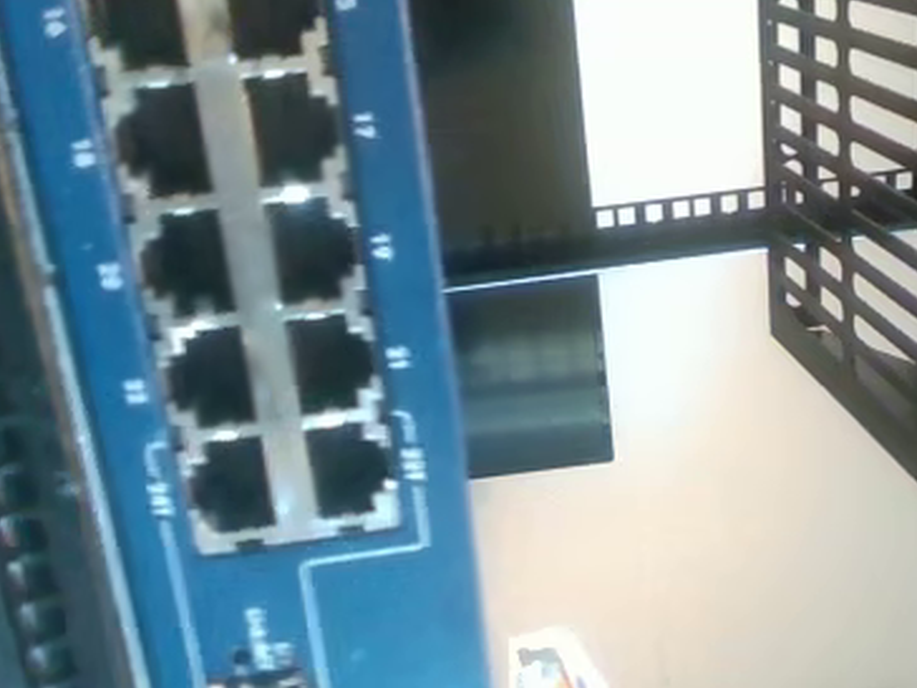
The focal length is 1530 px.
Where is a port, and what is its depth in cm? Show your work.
Position in the image: (296, 127)
Edges: (284, 74), (305, 183)
Size in the image = √((305 - 284)² + (183 - 74)²) = 111 px
Real size ≈ 1.2 cm
Depth = focal length × real size / size in the image = 1530 × 1.2 / 111 = 16.5 cm
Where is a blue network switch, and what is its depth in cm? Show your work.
Position in the image: (283, 492)
Edges: (103, 504), (458, 432)
Size in the image = √((458 - 103)² + (504 - 432)²) = 362 px
Real size ≈ 4.4 cm
Depth = focal length × real size / size in the image = 1530 × 4.4 / 362 = 18.6 cm
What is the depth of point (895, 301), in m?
0.49
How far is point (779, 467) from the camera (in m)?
4.36
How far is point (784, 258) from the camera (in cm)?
63.4
